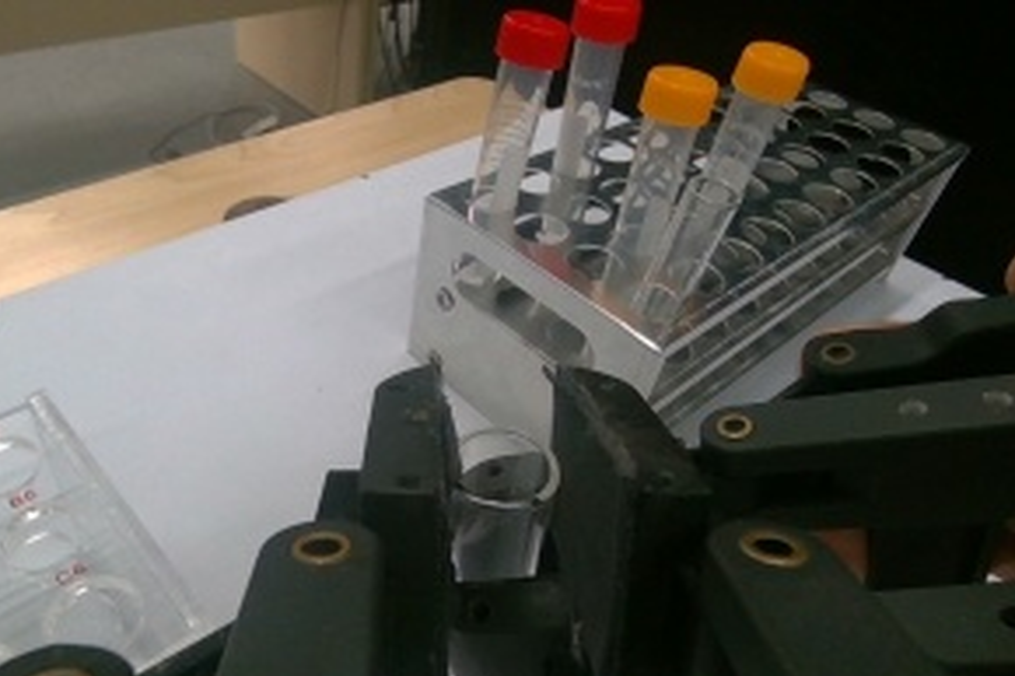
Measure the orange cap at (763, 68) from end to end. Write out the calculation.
Physical size ≈ 2.0 cm
Endpoints: (740, 59), (798, 82)
Apparent size = √((798 - 740)² + (82 - 59)²) = 62 px
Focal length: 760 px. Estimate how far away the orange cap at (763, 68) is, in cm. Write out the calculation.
Depth = focal length · physical size / apparent size = 760 · 2.0 / 62 = 24.5 cm
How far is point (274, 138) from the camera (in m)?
0.480
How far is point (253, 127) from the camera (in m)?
1.907
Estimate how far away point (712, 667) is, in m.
0.074
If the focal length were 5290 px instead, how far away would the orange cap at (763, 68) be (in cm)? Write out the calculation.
Depth = focal length · physical size / apparent size = 5290 · 2.0 / 62 = 170.6 cm
